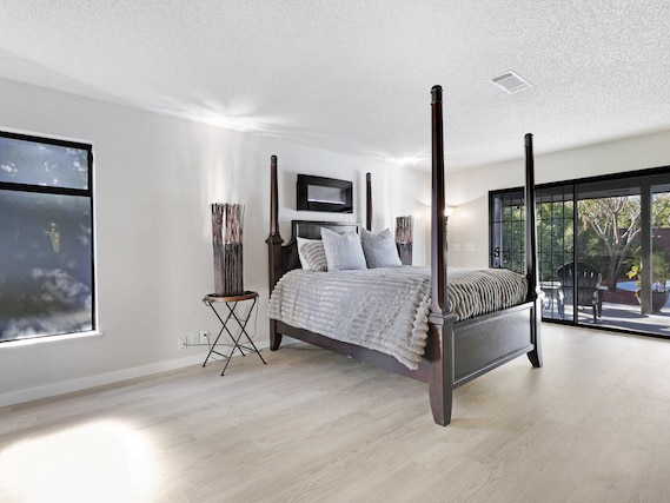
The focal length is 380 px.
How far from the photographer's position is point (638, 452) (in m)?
2.03

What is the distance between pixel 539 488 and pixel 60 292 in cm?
358

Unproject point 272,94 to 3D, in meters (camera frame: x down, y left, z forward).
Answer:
(-1.31, 0.52, 3.19)

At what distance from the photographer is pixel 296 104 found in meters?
3.38

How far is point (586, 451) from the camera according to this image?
206cm

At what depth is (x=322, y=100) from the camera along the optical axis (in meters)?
3.31

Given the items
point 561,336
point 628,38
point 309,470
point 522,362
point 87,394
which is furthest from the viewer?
point 561,336

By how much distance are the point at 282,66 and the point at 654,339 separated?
486 cm

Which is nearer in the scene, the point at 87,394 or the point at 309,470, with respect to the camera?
the point at 309,470

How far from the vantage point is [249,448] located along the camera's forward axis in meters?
2.17

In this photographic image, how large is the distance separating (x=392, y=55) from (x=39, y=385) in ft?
11.7

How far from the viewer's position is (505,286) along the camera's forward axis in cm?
302

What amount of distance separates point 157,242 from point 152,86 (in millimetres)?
1322

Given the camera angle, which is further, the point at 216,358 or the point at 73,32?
the point at 216,358

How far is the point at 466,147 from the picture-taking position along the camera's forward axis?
4803mm

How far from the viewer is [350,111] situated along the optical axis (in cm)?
356

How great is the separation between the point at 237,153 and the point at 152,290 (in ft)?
5.29

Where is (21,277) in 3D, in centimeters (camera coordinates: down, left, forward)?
(20, 245, 300)

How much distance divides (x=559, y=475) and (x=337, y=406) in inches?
53.8

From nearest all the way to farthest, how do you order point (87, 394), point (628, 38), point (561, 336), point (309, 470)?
point (309, 470), point (628, 38), point (87, 394), point (561, 336)

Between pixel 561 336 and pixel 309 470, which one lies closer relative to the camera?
pixel 309 470

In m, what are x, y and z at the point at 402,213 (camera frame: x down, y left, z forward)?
(-0.58, -1.03, 5.84)

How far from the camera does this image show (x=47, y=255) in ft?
10.2
